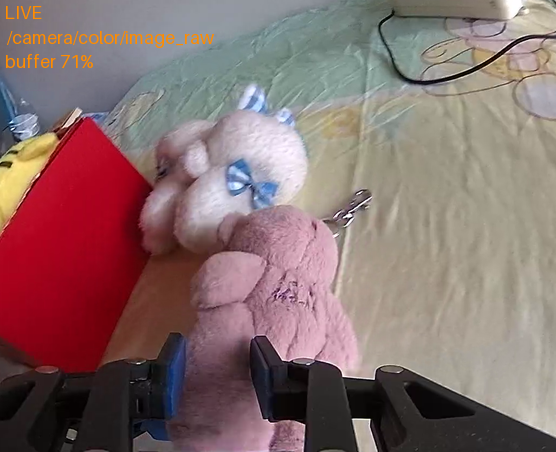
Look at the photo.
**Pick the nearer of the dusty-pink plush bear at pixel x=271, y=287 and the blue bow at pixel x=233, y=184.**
The dusty-pink plush bear is the nearer one.

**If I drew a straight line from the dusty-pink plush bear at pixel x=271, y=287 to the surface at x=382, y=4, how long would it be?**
Around 0.493 meters, point to point.

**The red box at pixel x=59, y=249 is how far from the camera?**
It's 0.278 meters away.

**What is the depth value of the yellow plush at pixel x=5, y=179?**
The yellow plush at pixel x=5, y=179 sits about 0.261 meters away.

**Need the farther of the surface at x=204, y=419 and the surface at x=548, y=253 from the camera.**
The surface at x=548, y=253, I'd say.

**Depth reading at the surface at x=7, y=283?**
I'd estimate 0.237 meters.

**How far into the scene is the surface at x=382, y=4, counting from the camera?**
The camera is 0.487 meters from the surface at x=382, y=4.

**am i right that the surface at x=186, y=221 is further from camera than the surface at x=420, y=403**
yes

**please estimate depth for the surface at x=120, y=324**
0.318 meters, roughly.

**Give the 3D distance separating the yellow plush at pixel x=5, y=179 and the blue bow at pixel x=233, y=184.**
About 0.179 meters, straight-line.

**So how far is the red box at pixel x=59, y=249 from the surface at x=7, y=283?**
I'd say 0.052 meters.

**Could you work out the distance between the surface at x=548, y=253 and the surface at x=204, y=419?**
Close to 0.199 meters.

